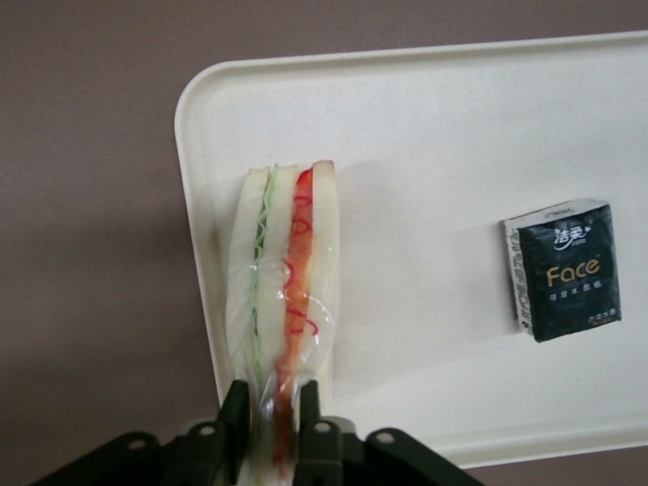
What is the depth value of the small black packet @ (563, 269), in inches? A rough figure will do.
I'd say 9 inches.
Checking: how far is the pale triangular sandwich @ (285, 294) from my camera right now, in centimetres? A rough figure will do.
It's roughly 15 centimetres from the lens.
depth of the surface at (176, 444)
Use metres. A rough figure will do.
It's roughly 0.11 metres from the lens.
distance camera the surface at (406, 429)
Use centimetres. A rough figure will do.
I'd say 27 centimetres.
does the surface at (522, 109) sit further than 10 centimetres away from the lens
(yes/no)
yes
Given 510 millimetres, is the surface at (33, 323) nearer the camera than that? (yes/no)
yes
